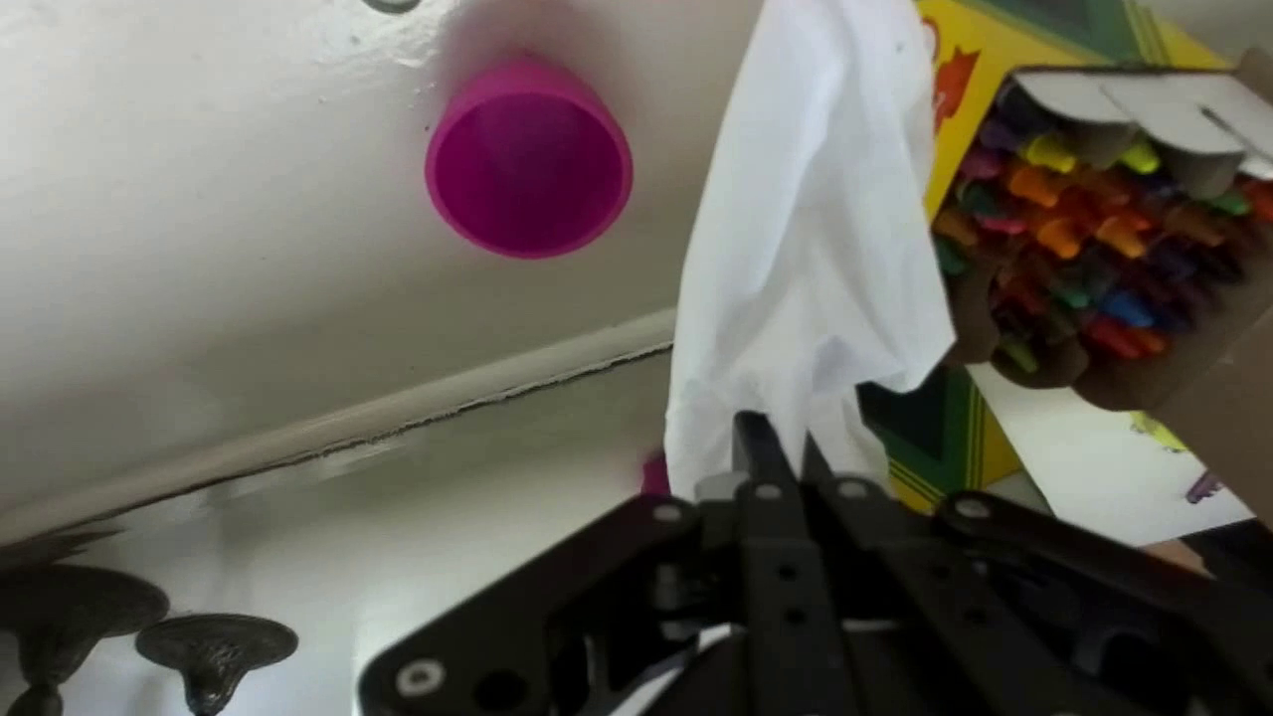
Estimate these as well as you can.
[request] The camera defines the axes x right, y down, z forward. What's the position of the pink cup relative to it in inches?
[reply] [-1.4, -2.6, 9.2]
